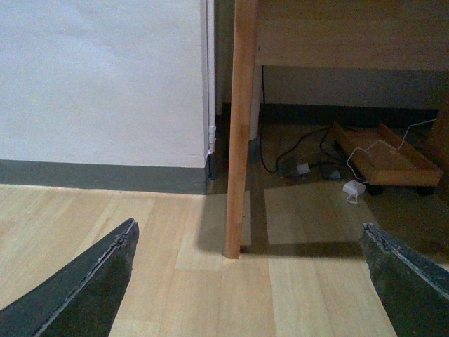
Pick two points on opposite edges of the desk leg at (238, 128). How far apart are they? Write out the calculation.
Physical size ≈ 4.1 cm
Endpoints: (230, 128), (249, 129)
Size in the image = √((249 − 230)² + (129 − 128)²) = 19 px
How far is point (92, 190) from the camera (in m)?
1.014
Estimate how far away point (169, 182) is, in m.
1.002
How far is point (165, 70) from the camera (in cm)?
80.0
